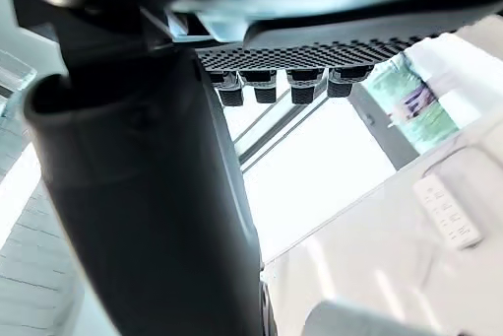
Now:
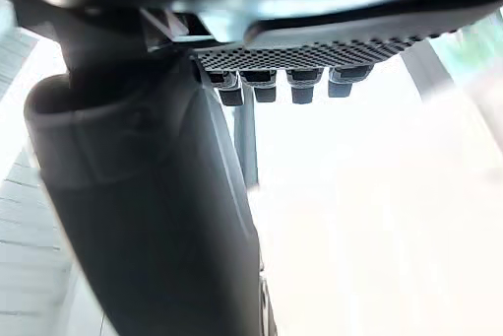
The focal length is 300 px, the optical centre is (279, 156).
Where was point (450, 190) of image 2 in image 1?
[419, 248]
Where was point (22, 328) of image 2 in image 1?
out of view
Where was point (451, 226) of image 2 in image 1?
[424, 283]
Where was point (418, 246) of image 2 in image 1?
[397, 307]
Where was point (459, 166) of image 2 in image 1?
[423, 223]
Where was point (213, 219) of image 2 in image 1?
on the gripper
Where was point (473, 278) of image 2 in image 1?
out of view
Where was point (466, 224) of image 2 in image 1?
[437, 280]
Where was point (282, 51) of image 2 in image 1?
on the gripper
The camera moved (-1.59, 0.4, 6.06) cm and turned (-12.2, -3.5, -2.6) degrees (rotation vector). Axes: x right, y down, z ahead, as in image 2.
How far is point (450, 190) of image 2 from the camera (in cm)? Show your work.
Same point in image 1: (419, 248)
Lens distortion: small
Corrected for the turn = (419, 248) rotated by (12.2, 3.5, 2.6) degrees = (432, 190)
Parallax in x = 432 - 450 = -18 px
Pixels from centre = 432 - 279 = 153 px
Depth = (focal length * move right - pixels from centre * move ahead) / parallax = (300 * (-1.59) - 153 * 6.06) / (-18) = (-477 - 927.18) / (-18) = -1404.18 / (-18) = 78.0 cm
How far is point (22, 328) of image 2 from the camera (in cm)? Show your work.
Same point in image 1: out of view, so can't triangulate
Depth: about 124.3 cm
